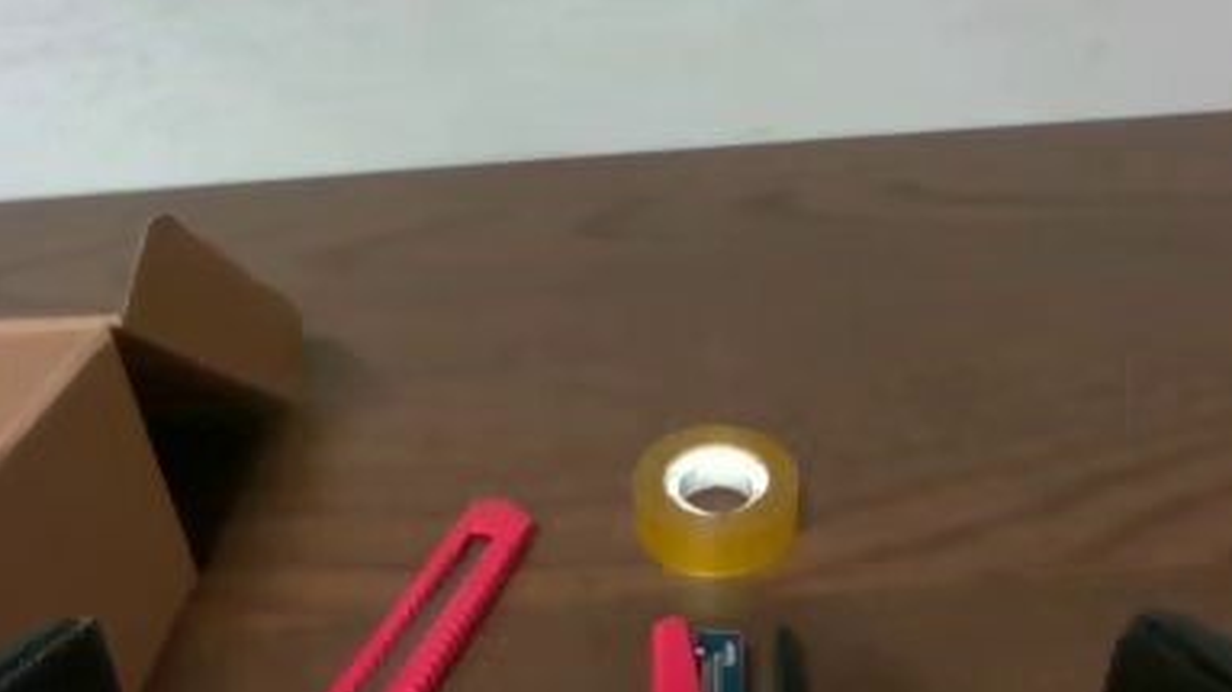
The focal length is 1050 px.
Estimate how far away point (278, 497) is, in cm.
37.8
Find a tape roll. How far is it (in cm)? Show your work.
Position in the image: (715, 477)
Edges: (635, 502), (796, 502)
Size in the image = 796 − 635 = 161 px
True size ≈ 5.1 cm
Distance from the camera = focal length × true size / size in the image = 1050 × 5.1 / 161 = 33.3 cm
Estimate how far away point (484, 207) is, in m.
0.57
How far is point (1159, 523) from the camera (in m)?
0.34
